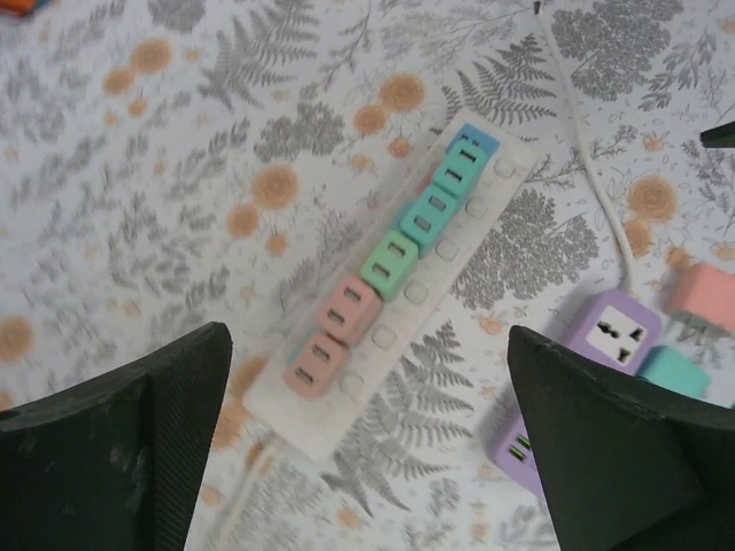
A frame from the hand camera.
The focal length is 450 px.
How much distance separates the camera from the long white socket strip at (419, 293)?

0.341 meters

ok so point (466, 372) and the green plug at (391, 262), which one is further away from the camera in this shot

point (466, 372)

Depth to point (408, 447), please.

0.346 meters

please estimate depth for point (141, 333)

0.378 meters

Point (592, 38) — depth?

0.420 meters

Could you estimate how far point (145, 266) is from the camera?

0.392 meters

